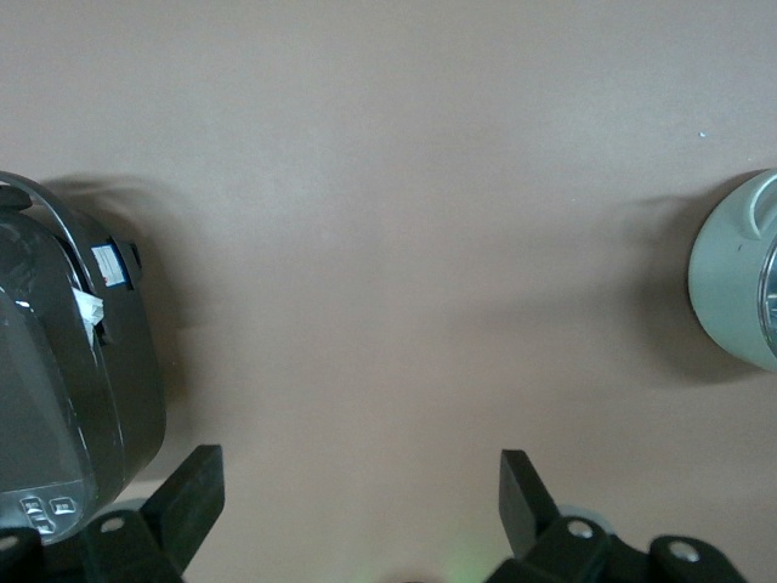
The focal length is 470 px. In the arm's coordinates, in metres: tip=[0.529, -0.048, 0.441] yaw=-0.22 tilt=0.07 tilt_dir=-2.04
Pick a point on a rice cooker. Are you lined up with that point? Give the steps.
Rice cooker: at (61, 366)
Where the gripper would land: (390, 290)
Gap right in the picture ≈ -0.307 m
Gap up in the picture ≈ -0.042 m
Picture right, in the arm's axes = (cos(yaw), sin(yaw)) = (cos(-0.22), sin(-0.22)) = (0.976, -0.218)
Picture up, in the arm's axes = (-sin(yaw), cos(yaw)) = (0.218, 0.976)
Move = gap right × picture right + gap up × picture up = -0.307 × (0.976, -0.218) + (-0.042) × (0.218, 0.976) = (-0.309, 0.026) m
Target = tip + move = (0.529, -0.048) + (-0.309, 0.026) = (0.220, -0.022) m
Length of the move = √((-0.309)² + 0.026²) = 0.310 m
Lined up (within 0.02 m)? 0.310 ≥ 0.02, so no
